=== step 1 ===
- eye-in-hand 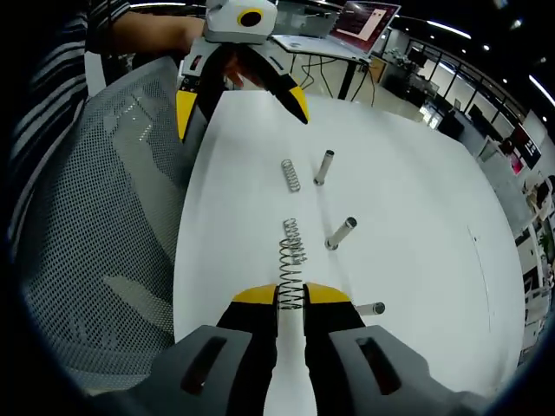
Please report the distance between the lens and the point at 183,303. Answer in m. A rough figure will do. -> 0.15 m
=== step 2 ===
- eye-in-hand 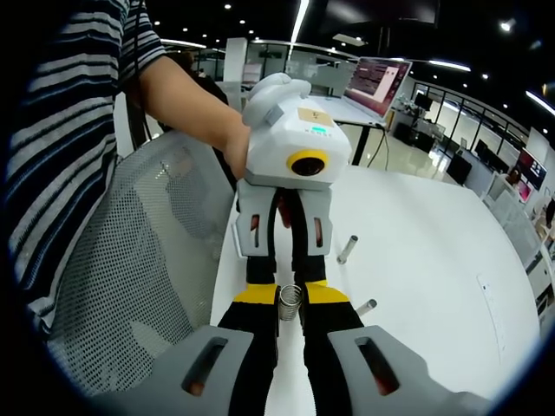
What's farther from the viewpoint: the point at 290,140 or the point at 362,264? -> The point at 362,264
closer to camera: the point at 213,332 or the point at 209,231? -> The point at 213,332
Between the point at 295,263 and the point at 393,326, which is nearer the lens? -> The point at 295,263
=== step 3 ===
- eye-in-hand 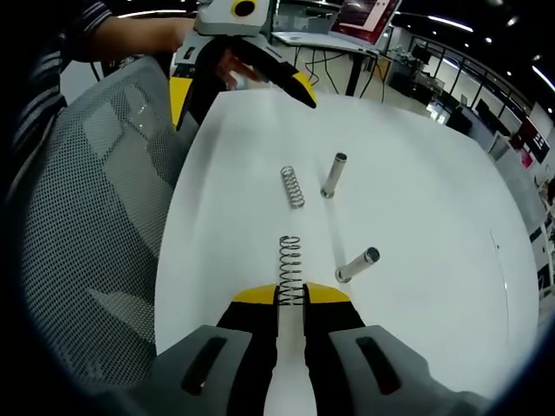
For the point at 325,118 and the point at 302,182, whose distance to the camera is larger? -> The point at 325,118
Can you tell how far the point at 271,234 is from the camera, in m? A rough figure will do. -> 0.18 m
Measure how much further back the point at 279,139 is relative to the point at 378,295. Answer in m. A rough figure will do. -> 0.13 m
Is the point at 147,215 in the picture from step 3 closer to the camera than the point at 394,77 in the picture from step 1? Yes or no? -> Yes
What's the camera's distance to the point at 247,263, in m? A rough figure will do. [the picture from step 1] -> 0.19 m
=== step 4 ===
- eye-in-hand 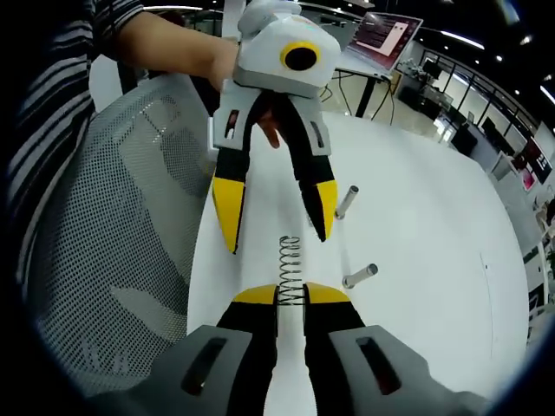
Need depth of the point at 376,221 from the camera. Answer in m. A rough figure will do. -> 0.26 m
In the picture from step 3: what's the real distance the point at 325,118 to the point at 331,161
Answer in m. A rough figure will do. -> 0.14 m
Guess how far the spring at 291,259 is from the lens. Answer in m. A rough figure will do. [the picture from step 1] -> 0.20 m
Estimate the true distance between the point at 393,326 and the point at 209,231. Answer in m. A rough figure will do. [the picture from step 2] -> 0.33 m
